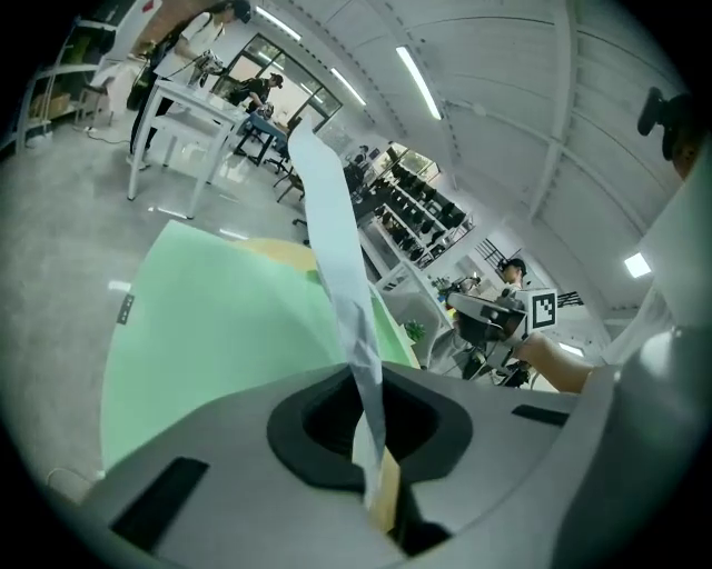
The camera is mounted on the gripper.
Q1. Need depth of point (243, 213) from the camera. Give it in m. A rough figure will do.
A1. 1.41 m.

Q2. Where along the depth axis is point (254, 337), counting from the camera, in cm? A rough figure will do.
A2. 20 cm.

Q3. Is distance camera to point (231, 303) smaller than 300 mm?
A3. Yes.

